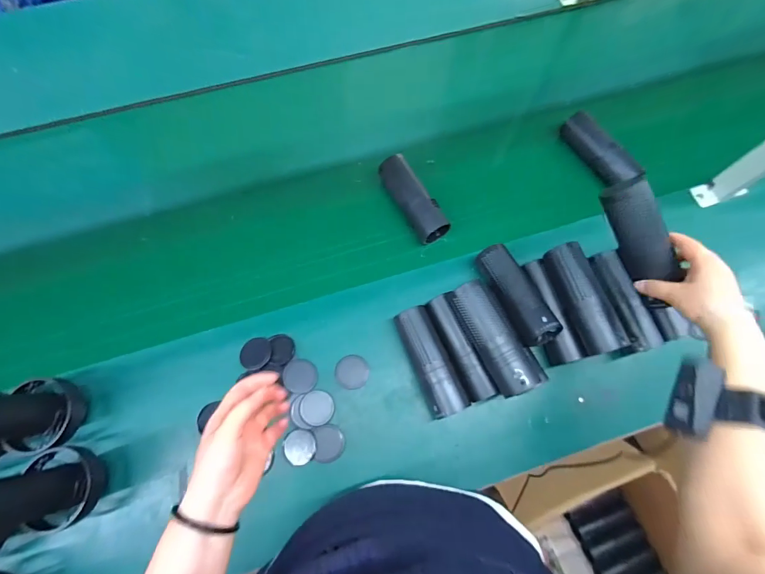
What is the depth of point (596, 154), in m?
0.66
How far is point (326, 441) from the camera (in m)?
0.55
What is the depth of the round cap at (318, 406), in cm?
56.7
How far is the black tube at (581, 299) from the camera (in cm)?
55.2
